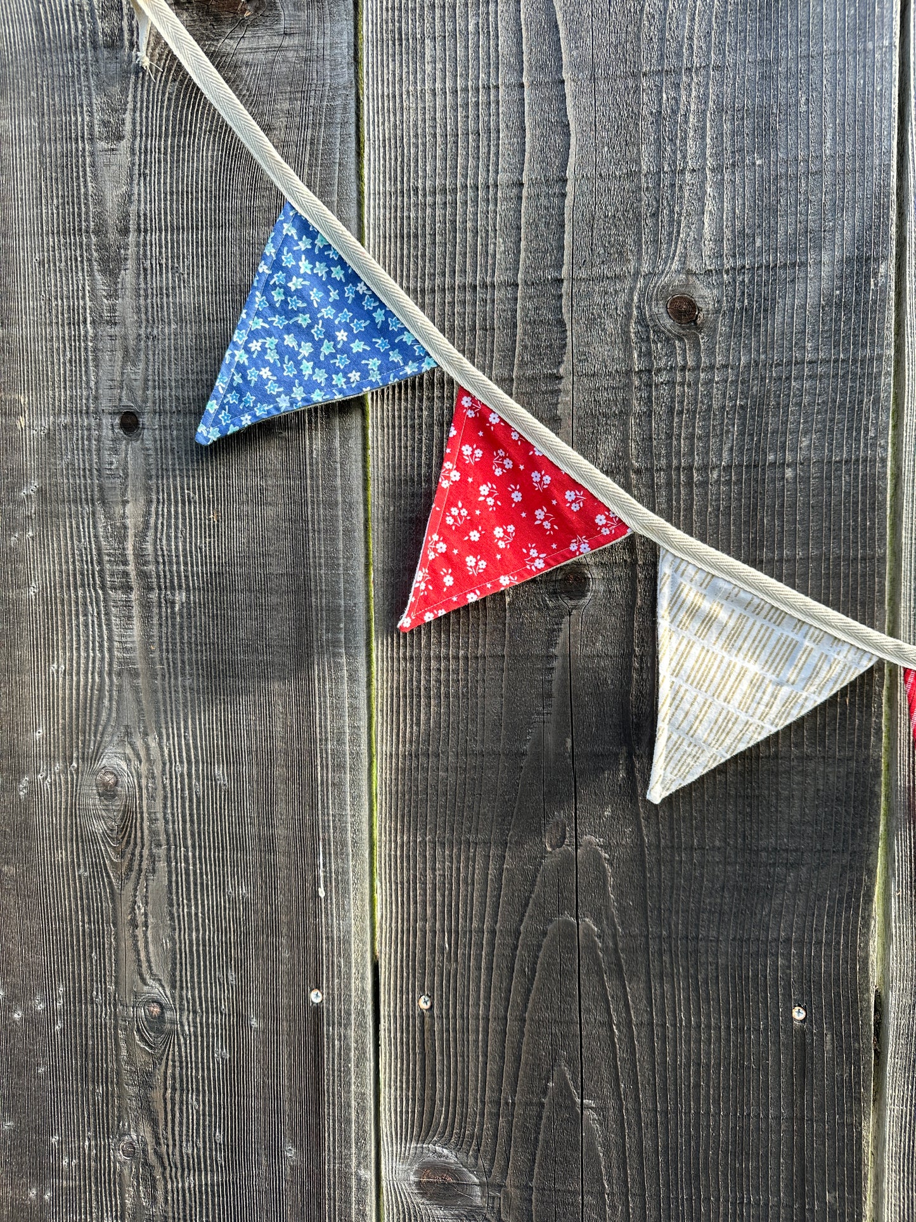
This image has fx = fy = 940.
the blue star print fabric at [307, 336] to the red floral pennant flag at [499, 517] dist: 11.8 cm.
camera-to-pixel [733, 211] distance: 42.7 cm.
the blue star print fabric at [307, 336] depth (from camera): 42.3 cm.
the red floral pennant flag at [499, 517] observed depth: 42.6 cm.
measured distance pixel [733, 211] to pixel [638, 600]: 18.1 cm.
